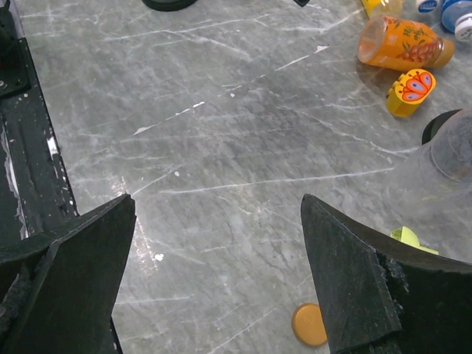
If someone named the wrong side of the orange-brown cap @ 308,326 for the bottle @ 395,44 from the camera's view, which side would the error say: left or right? left
To drag a cursor across this photo from the orange-brown cap @ 308,326 to the bottle @ 395,44, which way would you move the mouse, right or left? right
If a horizontal line swept up the image from its bottom edge, which would it touch first, the orange-brown cap @ 308,326 or the bottle @ 395,44? the orange-brown cap
Suppose you tipped the photo onto its side so its top edge faced right. Which of the orange-brown cap @ 308,326 or the bottle @ 395,44 would sit nearer the left edge? the orange-brown cap
